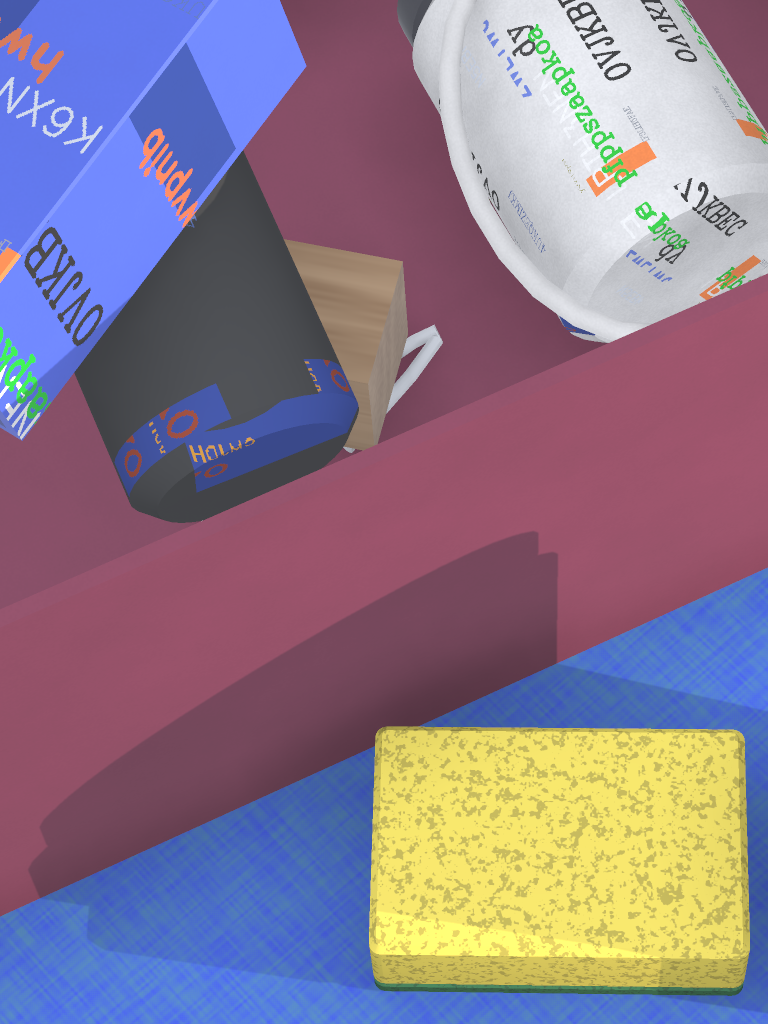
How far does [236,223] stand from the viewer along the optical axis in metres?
0.856

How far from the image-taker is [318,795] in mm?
898

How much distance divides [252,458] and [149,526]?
9.6cm

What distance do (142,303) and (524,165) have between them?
13.5cm

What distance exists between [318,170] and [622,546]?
7.75 inches

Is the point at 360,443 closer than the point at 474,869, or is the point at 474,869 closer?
the point at 474,869

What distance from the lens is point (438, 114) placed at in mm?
1001

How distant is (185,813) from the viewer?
883mm

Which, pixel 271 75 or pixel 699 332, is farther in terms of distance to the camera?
pixel 271 75

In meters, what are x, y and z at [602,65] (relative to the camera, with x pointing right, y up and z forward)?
(0.064, 0.131, 0.903)

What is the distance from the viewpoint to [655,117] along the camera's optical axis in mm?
894

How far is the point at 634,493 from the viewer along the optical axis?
2.748 ft

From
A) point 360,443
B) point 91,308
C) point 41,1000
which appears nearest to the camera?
point 91,308

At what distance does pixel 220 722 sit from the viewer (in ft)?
2.762

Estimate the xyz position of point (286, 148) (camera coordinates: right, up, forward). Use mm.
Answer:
(-32, 118, 998)

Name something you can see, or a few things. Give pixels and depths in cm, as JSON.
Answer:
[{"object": "sponge", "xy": [559, 861], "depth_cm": 84.9}]

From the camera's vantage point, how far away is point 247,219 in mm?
860

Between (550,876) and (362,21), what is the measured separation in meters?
0.318
